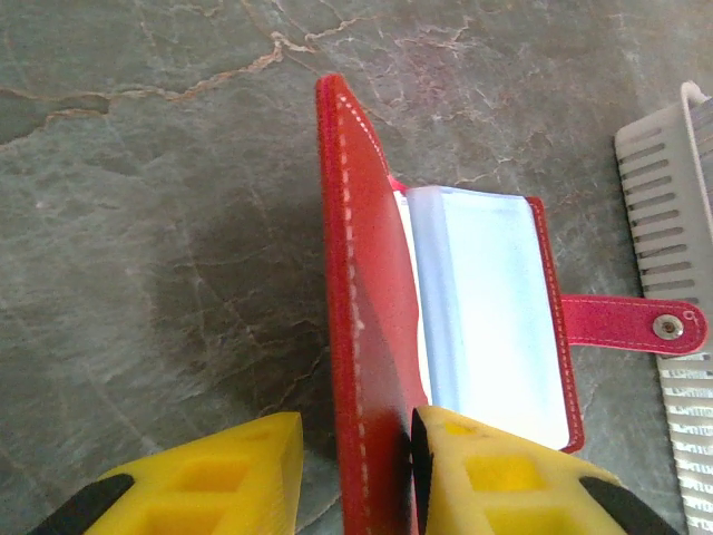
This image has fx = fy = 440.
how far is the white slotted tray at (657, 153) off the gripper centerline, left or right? 16.8 cm to the right
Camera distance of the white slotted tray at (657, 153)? 24.3 cm
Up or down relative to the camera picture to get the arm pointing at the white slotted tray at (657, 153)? up
